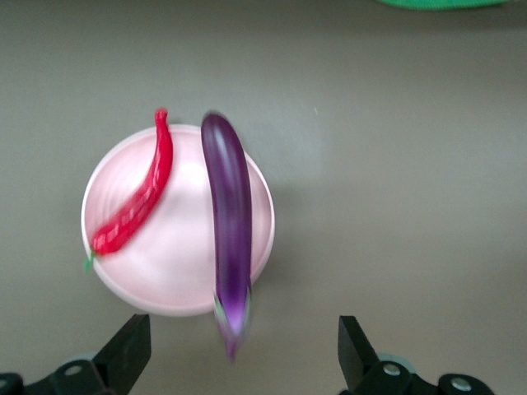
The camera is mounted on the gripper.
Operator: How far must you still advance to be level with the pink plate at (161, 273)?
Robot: 18.5 cm
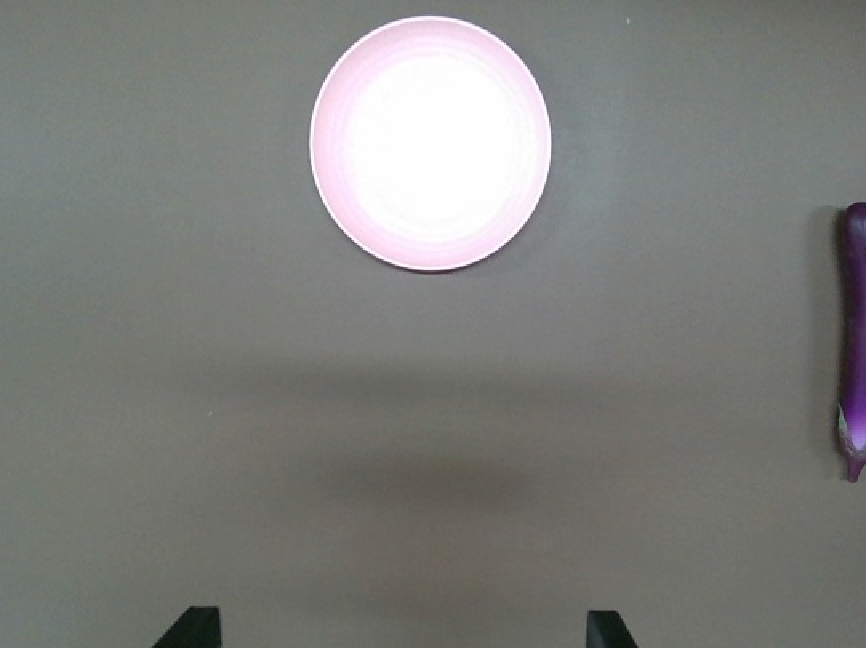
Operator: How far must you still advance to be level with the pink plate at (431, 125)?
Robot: 37.4 cm
